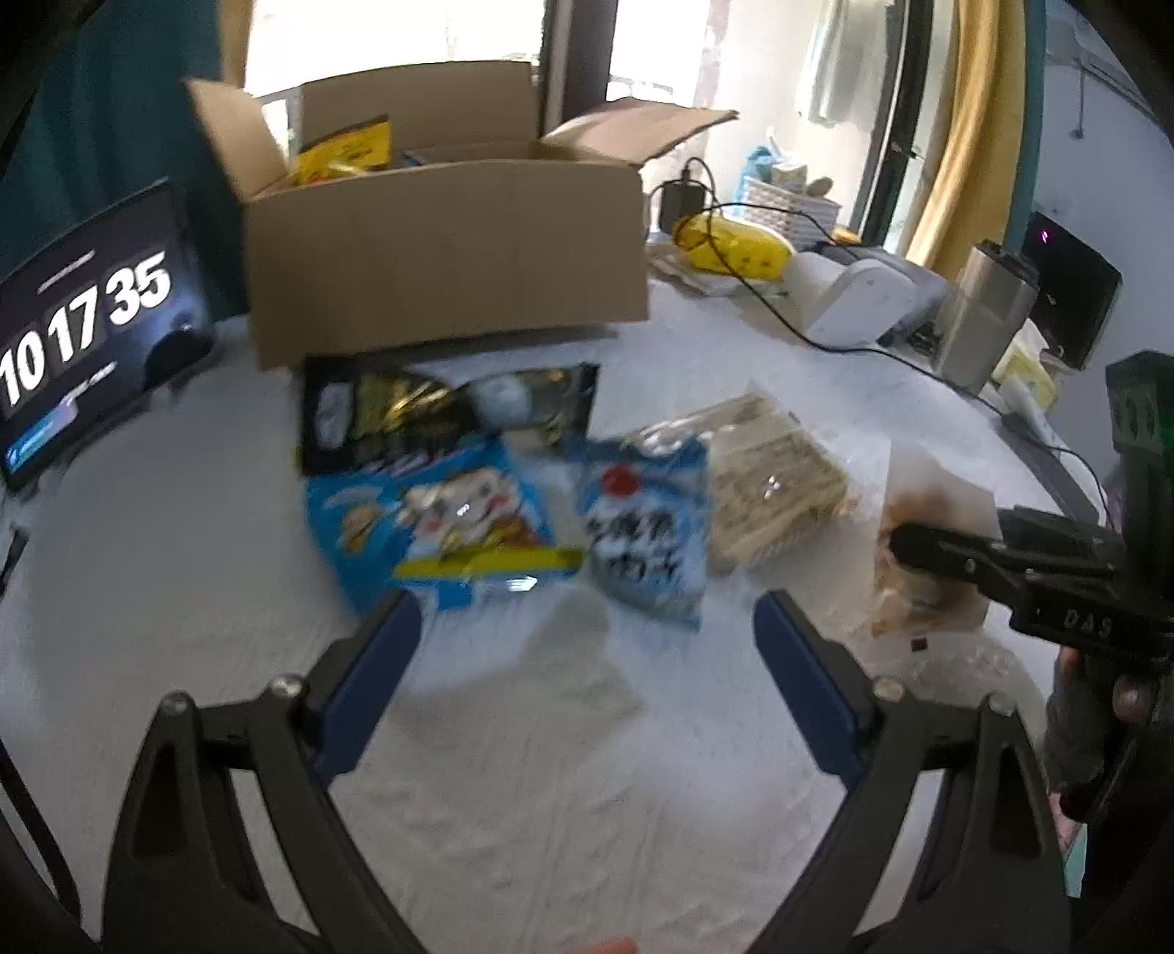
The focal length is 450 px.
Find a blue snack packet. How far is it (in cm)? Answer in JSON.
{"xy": [642, 508], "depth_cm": 15.5}
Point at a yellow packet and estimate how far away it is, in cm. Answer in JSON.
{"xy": [356, 150], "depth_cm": 30.6}
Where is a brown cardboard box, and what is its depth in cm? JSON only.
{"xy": [511, 230], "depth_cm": 24.5}
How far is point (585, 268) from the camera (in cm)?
27.5
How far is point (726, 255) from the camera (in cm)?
37.9
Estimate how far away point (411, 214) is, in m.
0.22
